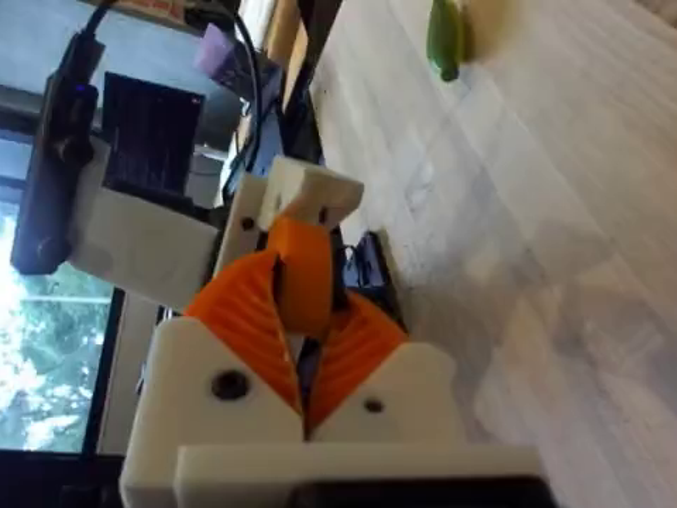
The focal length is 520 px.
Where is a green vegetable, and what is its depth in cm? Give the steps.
Location: (446, 47)
Endpoints: (427, 39), (464, 42)
Span in the image = sqrt((464 - 427)^2 + (42 - 39)^2) = 37 px
Actual span: about 3.0 cm
Distance = focal length * actual span / span in the image = 520 * 3.0 / 37 = 42.2 cm
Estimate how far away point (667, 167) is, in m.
0.26
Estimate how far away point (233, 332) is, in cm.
16.0
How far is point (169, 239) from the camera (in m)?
0.32
